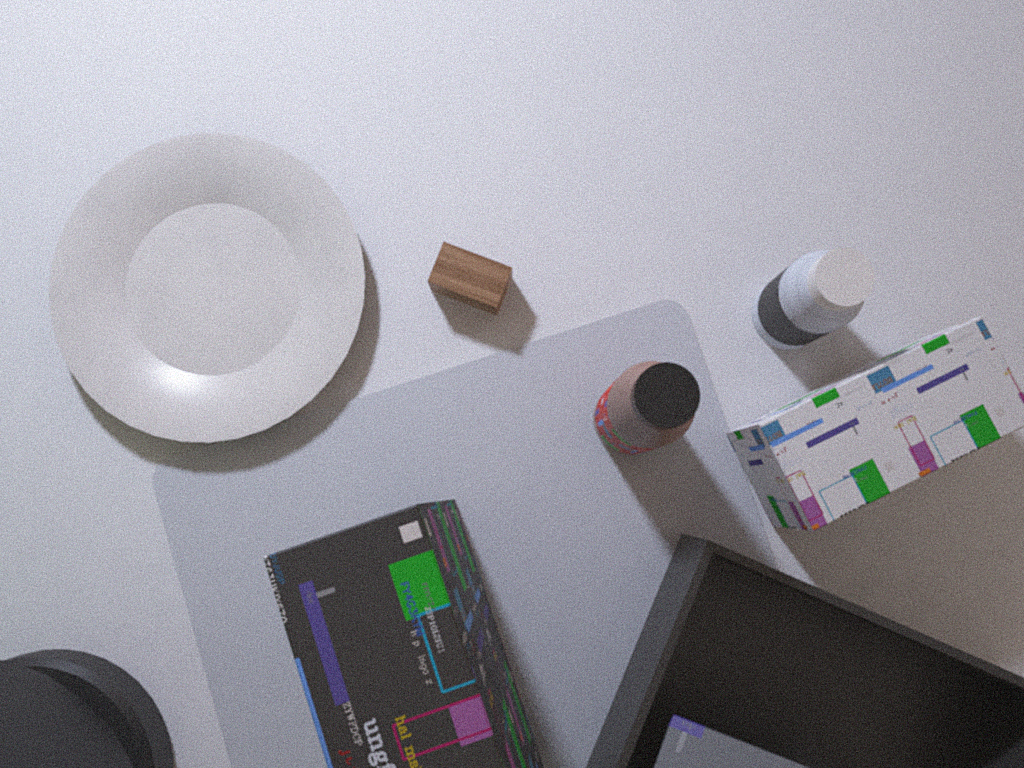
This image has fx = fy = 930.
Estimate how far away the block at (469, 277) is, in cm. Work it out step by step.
Actual span ~ 4.5 cm
Opposite edges: (434, 264), (506, 292)
Apparent span = sqrt((506 - 434)**2 + (292 - 264)**2) = 77 px
Depth = focal length * actual span / apparent span = 930 * 4.5 / 77 = 54.4 cm
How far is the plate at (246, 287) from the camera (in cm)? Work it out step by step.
Actual span ~ 18.6 cm
Opposite edges: (49, 287), (363, 287)
Apparent span = 363 - 49 = 314 px
Depth = focal length * actual span / apparent span = 930 * 18.6 / 314 = 55.1 cm
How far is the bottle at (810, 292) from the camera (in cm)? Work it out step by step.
Actual span ~ 4.1 cm
Opposite edges: (795, 261), (830, 331)
Apparent span = sqrt((830 - 795)**2 + (331 - 261)**2) = 78 px
Depth = focal length * actual span / apparent span = 930 * 4.1 / 78 = 48.9 cm
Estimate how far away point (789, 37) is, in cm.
58.7
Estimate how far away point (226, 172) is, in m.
0.564
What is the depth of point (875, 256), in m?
0.571
